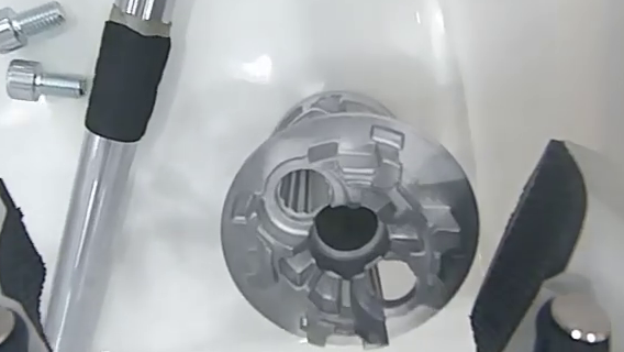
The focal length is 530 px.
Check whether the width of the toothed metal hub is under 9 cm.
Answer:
Yes
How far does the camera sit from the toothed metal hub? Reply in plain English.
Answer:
11.3 cm or so.
